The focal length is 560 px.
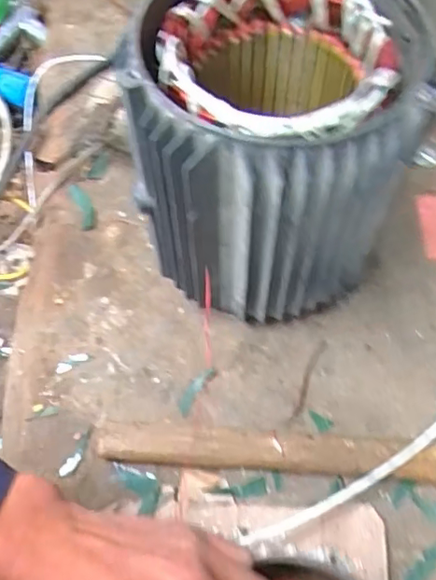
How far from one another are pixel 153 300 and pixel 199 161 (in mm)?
252

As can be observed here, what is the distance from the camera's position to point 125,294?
0.628 meters

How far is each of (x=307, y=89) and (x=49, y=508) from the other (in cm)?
42.7

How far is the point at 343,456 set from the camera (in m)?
0.520

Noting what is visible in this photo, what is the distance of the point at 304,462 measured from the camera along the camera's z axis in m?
0.518

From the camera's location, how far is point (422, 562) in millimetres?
491

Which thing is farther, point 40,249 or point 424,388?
point 40,249

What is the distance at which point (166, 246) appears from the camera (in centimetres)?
54.6

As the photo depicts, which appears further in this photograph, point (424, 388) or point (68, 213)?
point (68, 213)

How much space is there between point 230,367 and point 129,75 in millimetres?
304

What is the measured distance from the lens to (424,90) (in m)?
0.390

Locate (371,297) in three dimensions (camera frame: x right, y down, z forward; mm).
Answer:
(170, 9, 623)

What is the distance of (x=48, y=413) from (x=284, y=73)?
40.7 centimetres

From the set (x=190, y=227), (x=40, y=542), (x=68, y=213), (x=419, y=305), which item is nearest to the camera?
(x=40, y=542)

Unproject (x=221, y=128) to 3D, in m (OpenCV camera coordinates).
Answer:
(0.003, -0.111, 0.389)

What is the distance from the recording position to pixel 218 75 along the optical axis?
519mm

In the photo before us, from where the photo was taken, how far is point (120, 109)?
0.670 m

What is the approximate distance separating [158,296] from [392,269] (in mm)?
265

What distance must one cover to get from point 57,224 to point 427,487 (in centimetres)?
51.3

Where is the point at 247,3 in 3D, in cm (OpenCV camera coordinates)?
(2.5, -24.3, 48.0)

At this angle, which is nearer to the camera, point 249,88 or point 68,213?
point 249,88

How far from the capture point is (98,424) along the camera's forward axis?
54.4 centimetres

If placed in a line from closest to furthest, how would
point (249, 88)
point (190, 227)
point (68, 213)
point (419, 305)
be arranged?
point (190, 227) → point (249, 88) → point (419, 305) → point (68, 213)
